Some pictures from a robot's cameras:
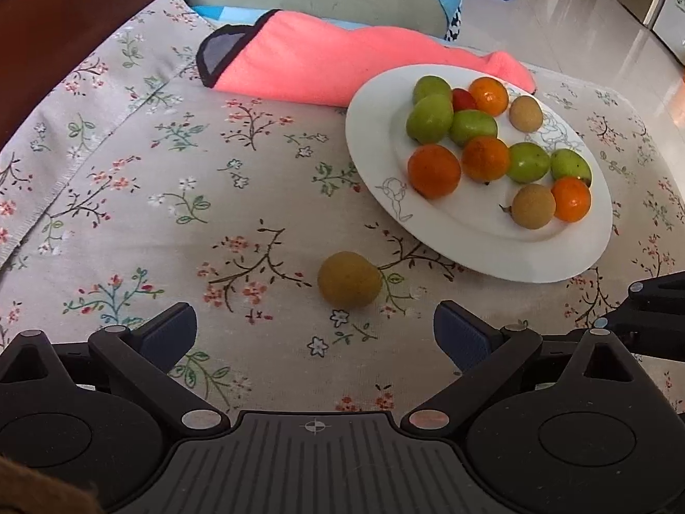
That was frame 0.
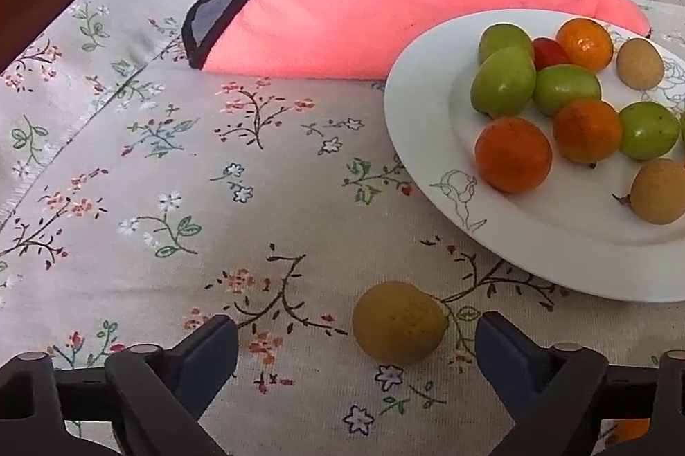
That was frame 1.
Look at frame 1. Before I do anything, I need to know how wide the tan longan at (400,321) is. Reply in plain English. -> I'd say 30 mm.
